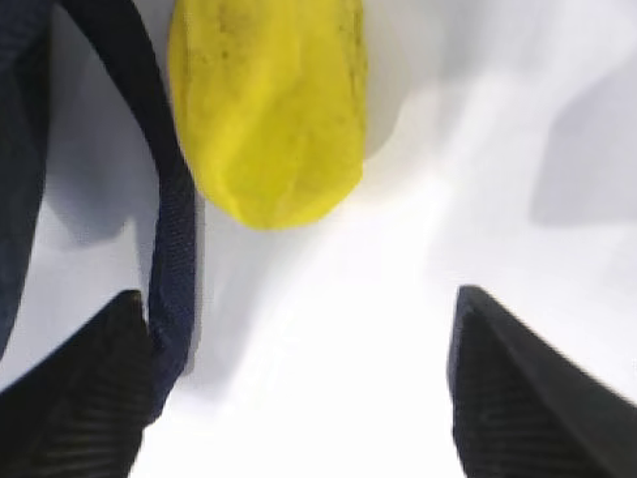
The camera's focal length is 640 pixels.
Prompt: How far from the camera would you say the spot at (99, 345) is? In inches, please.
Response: Roughly 4 inches.

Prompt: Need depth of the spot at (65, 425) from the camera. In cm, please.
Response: Roughly 8 centimetres from the viewpoint.

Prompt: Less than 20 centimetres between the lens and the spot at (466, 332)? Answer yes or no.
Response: Yes

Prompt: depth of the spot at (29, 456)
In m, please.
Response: Around 0.07 metres.

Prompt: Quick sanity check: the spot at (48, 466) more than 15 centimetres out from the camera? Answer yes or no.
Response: No

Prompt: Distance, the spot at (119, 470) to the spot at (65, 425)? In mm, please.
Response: It comes to 26 millimetres.

